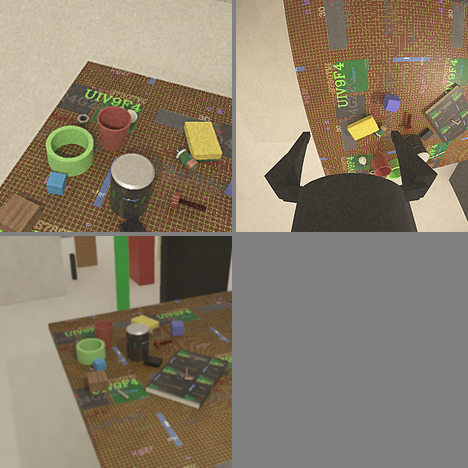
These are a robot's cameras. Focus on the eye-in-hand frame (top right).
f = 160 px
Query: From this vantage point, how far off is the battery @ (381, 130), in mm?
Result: 549
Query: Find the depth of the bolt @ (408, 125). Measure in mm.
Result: 552
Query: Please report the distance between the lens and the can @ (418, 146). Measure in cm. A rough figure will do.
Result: 54
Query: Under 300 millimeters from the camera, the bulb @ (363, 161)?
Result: No.
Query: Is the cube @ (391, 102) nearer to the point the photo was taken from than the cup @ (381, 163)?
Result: Yes.
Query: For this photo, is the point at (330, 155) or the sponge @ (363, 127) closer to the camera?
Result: sponge @ (363, 127)
